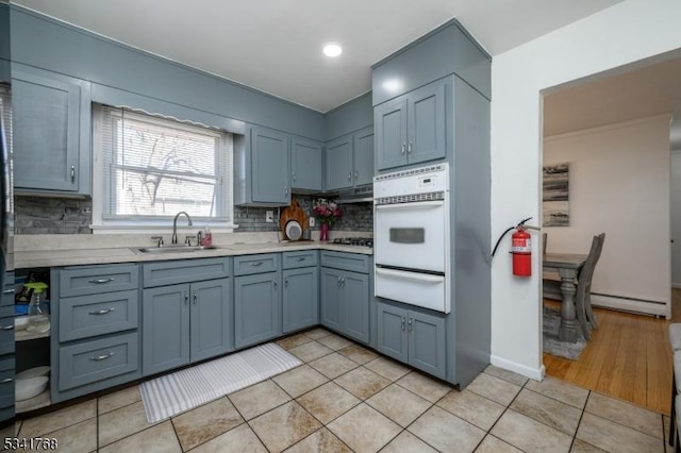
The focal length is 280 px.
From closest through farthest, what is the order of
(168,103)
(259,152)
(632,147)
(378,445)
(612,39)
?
(378,445) → (612,39) → (168,103) → (259,152) → (632,147)

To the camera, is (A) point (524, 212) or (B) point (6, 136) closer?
(B) point (6, 136)

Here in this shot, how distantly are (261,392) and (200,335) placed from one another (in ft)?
2.34

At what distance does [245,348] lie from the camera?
2598mm

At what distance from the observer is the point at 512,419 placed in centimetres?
169

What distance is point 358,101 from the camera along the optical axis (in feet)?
10.3

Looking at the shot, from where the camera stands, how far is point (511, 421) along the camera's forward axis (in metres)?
1.67

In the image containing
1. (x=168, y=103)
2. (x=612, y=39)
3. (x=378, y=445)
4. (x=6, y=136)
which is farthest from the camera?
(x=168, y=103)

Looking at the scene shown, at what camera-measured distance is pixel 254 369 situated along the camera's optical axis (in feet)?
7.44

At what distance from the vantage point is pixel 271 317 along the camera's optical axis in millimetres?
2721

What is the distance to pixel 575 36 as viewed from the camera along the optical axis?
1962 millimetres

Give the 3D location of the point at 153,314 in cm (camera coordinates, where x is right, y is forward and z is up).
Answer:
(-136, 206, -64)

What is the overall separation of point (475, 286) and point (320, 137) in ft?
8.06

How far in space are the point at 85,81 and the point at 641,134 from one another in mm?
5981

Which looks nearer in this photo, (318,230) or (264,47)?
(264,47)

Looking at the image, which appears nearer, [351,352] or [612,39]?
[612,39]

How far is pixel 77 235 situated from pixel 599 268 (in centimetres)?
601

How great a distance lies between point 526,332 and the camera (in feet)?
7.14

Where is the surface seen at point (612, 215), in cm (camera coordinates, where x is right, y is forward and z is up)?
(374, 390, 15)

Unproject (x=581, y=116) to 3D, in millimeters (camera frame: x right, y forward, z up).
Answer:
(3054, 3590, 1396)

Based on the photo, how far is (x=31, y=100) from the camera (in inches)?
73.0

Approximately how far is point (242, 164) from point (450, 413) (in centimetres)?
278

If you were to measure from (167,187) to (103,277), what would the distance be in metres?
1.11
